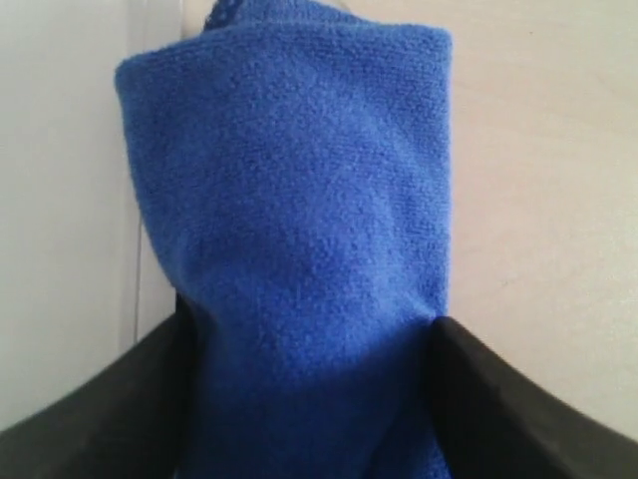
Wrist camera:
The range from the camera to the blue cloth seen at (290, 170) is 10.6 cm.
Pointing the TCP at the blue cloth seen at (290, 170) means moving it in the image up.
